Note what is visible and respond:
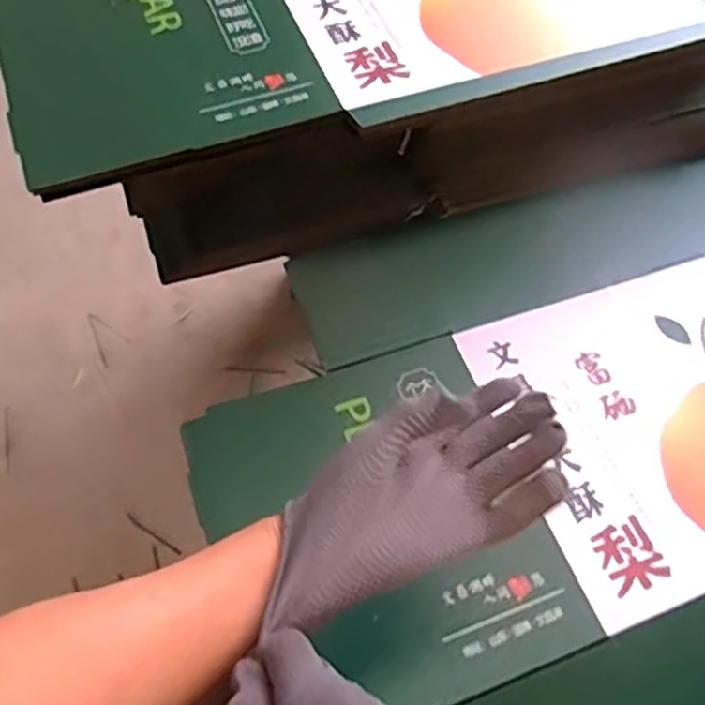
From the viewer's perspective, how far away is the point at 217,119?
0.627 metres

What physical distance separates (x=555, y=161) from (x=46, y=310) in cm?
120.3

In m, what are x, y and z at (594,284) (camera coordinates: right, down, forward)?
(0.255, -0.073, 0.771)

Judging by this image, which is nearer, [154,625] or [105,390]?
[154,625]

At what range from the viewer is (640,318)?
752 millimetres

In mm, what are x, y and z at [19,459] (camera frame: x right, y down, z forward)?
(-635, 199, 1450)

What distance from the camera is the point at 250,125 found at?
62.9 cm

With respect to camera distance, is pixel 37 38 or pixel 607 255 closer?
pixel 37 38

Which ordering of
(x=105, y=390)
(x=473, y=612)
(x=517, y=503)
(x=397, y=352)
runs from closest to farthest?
(x=517, y=503) < (x=473, y=612) < (x=397, y=352) < (x=105, y=390)

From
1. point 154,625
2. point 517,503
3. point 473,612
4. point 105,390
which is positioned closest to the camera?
point 154,625

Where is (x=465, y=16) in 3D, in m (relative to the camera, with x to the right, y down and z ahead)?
(0.114, -0.337, 0.702)

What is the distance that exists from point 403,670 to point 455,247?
16.04 inches

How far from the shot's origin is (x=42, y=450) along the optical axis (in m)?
1.464

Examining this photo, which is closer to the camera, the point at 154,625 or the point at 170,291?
the point at 154,625

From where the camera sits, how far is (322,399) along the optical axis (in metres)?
0.692

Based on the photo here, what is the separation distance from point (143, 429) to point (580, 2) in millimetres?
1119

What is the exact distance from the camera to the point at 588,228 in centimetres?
80.6

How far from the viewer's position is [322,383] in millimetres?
698

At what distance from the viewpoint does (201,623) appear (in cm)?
40.2

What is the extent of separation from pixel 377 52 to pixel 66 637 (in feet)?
1.760

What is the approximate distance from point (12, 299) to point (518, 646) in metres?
1.388

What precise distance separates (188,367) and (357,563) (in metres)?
1.168

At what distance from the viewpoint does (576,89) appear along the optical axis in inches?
27.55
